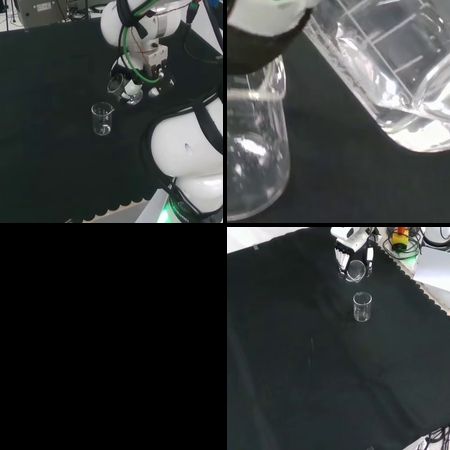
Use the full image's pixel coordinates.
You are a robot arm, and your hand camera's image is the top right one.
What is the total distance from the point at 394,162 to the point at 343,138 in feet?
0.11

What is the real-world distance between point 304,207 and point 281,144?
38mm

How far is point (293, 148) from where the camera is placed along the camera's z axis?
0.940ft

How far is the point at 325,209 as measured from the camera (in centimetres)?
26.0

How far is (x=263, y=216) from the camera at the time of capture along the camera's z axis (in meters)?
0.26

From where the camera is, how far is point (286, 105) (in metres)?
0.31

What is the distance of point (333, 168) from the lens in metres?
0.28

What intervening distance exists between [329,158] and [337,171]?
10mm

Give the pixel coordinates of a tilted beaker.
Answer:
(449, 51)

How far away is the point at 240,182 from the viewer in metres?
0.26

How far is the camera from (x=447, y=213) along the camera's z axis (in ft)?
0.85

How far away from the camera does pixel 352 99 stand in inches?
12.23

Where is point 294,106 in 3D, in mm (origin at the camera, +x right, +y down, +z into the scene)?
(-28, -4, 308)

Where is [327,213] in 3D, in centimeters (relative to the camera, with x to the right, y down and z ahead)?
(-0.6, 5.5, 25.9)

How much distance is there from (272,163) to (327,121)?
0.05 meters
